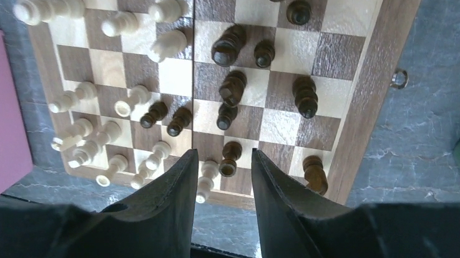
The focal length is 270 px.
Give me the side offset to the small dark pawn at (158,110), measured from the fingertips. left: 5.5 cm
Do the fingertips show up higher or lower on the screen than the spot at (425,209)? higher
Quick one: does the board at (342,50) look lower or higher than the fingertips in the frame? higher
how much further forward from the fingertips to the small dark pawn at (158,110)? 6.8 cm
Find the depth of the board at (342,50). 18.4 cm
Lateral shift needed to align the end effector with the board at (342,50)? right: 8.1 cm
